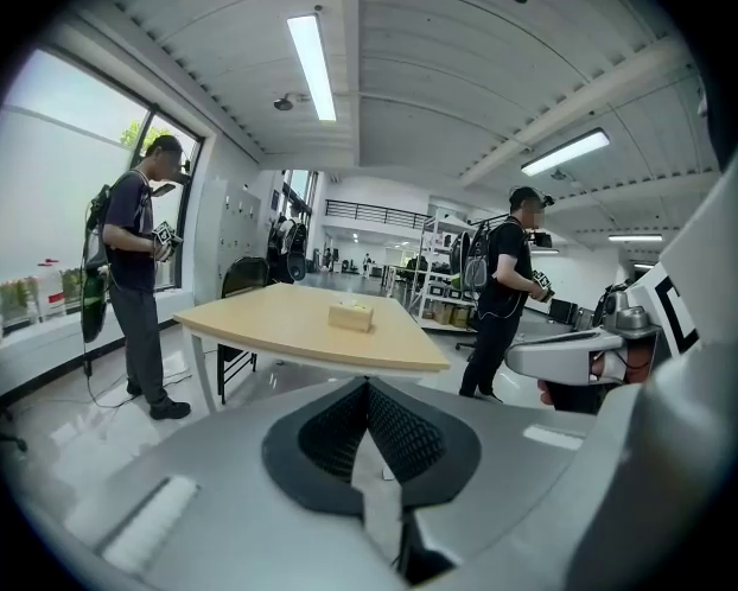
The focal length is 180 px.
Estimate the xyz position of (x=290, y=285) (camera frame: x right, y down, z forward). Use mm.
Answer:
(-630, -80, 1357)

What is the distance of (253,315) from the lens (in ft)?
2.14

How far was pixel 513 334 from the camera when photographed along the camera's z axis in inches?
38.82

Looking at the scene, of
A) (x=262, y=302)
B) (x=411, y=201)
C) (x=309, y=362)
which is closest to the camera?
(x=309, y=362)

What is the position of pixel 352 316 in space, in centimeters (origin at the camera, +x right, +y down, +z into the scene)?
(-6.1, 7.9, 67.1)

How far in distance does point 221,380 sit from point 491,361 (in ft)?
5.77

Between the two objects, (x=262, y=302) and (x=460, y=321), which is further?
(x=460, y=321)

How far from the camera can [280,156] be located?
2.50 metres

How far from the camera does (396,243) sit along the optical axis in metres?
5.09

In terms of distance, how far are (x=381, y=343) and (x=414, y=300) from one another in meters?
2.57

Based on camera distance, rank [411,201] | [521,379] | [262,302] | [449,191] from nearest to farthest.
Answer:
[262,302] < [521,379] < [449,191] < [411,201]

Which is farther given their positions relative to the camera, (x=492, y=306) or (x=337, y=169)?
(x=337, y=169)

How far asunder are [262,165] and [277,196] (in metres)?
0.93

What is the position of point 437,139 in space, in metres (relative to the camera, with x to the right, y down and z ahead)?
(0.912, -2.070, 1.834)

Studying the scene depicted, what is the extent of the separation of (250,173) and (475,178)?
3.75 m

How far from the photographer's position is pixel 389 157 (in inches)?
97.67

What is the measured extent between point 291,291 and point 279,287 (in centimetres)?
12.6

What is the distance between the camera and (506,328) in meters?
0.96

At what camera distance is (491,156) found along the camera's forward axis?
5.865 ft

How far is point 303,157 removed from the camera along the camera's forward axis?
8.246 ft

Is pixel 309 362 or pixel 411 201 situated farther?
pixel 411 201

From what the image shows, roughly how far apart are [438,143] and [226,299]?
2.91m

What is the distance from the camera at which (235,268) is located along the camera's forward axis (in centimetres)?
79.8
